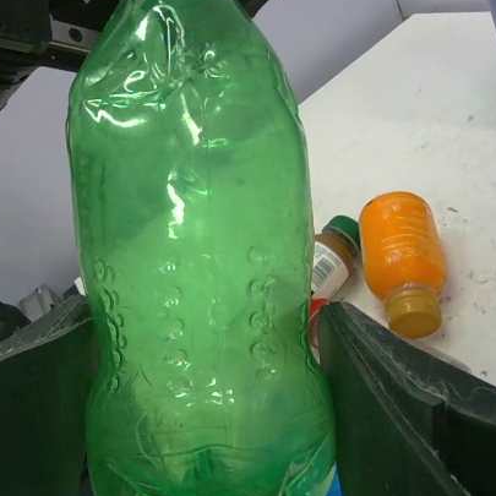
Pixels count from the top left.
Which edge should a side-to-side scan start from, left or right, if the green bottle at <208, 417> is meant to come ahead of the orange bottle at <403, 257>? Left.
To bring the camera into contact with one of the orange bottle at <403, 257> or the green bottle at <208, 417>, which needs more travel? The orange bottle.
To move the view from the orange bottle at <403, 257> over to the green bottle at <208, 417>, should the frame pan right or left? Left.
